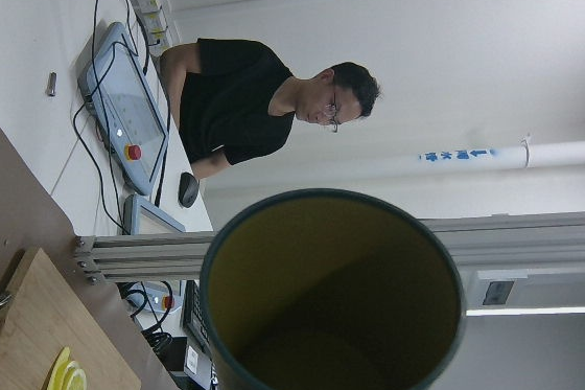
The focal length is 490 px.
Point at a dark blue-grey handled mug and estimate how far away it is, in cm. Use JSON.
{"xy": [374, 273], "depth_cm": 16.9}
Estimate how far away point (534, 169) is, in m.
2.511
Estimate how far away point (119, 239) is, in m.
0.594
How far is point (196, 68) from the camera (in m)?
1.590
